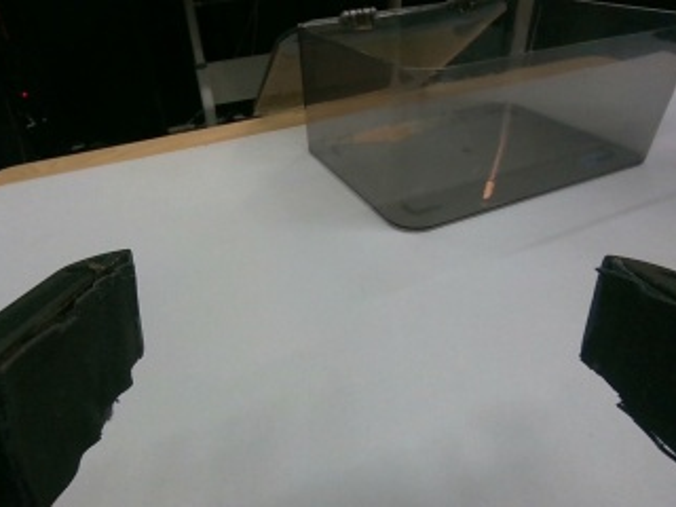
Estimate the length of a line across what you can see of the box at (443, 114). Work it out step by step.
True size ≈ 25.6 cm
Edge pixels: (307, 125), (668, 98)
Size in pixels = √((668 − 307)² + (125 − 98)²) = 362 px
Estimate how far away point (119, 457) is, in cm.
17.4
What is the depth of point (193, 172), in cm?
37.5
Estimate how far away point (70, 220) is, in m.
0.322
